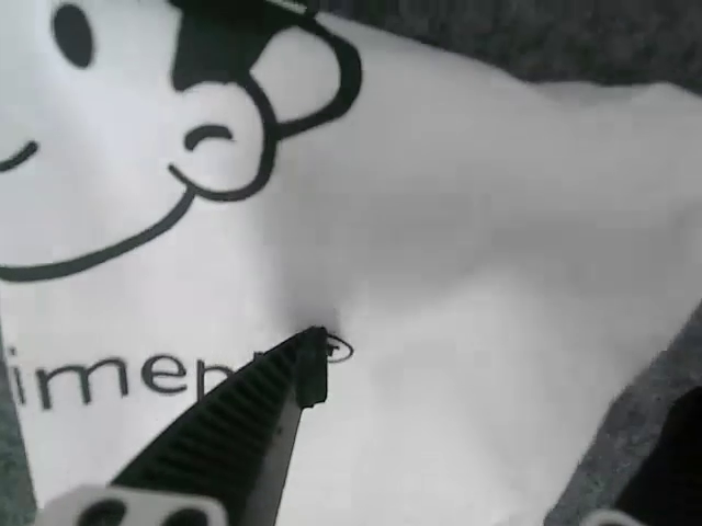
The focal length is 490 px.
Along the camera's viewing axis, the white shirt seen at (461,219) is 5.4 inches out.
Of point (474,414) and point (421,102), the more remote from the camera is point (474,414).
Point (140,414) is at a depth of 6.6 inches.
Point (584,507) lies at roughly 7.7 inches from the camera.
From the lens, point (519,205) is about 5.3 inches away.
Measured in 3D, the distance from point (584,507) to the white shirt seen at (461,219) is 5.4 inches.
As the crow flies, point (248,207) to point (474,414) is 4.1 inches.
Looking through the camera, point (378,282) is about 5.8 inches away.
